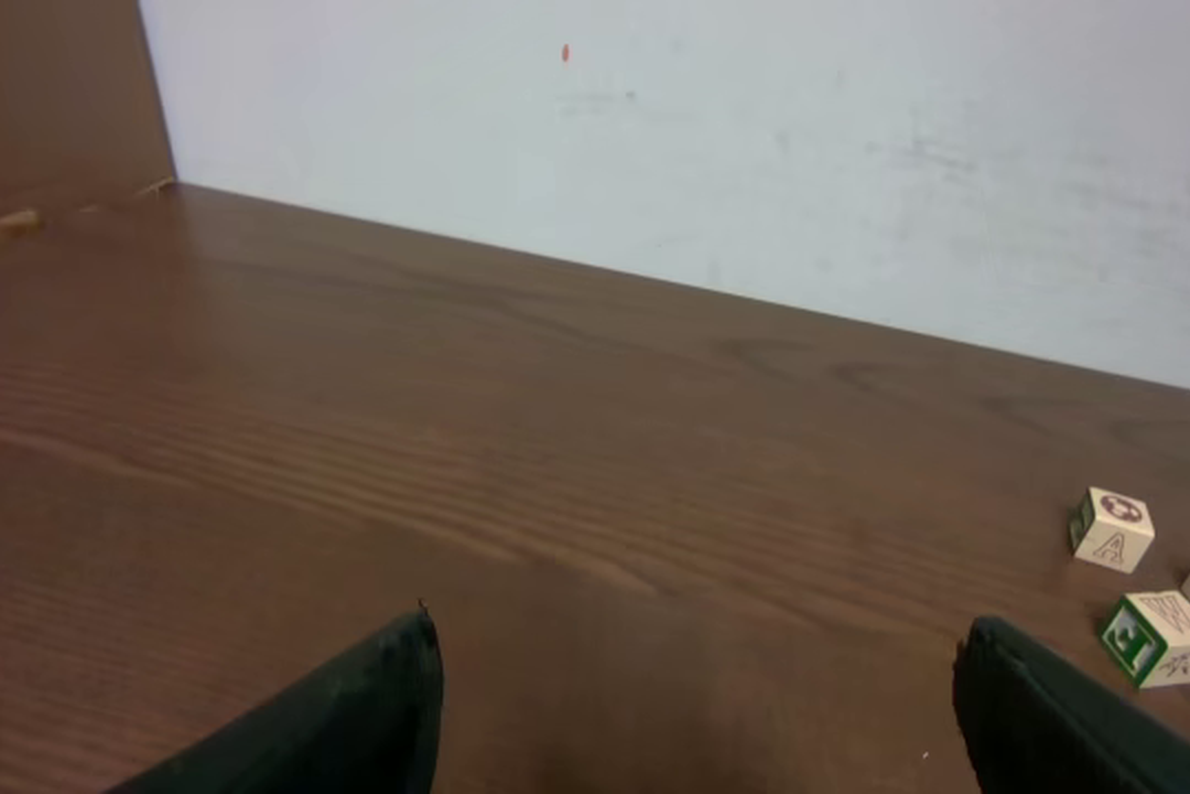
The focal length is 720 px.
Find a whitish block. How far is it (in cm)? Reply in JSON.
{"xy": [1109, 526], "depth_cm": 37.2}
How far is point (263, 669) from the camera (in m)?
0.263
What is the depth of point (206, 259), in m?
0.528
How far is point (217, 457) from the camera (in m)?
0.354
